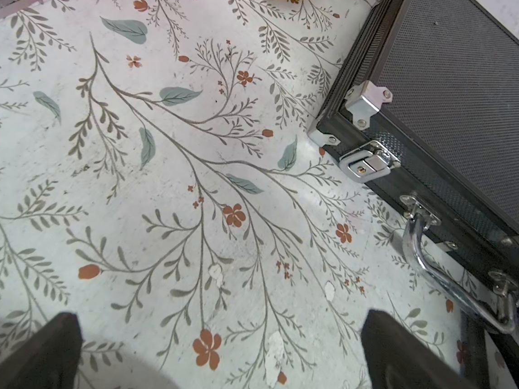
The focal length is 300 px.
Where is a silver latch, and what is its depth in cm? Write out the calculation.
Position in the image: (369, 161)
Edge pixels: (346, 174), (390, 151)
Span in the image = √((390 − 346)² + (174 − 151)²) = 50 px
Actual span ≈ 3.5 cm
Distance = focal length × actual span ÷ span in the image = 300 × 3.5 ÷ 50 = 21.0 cm
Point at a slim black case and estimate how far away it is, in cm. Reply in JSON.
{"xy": [506, 150], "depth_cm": 22.7}
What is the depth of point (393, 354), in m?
0.083
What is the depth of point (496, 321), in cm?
21.7
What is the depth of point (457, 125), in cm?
21.8
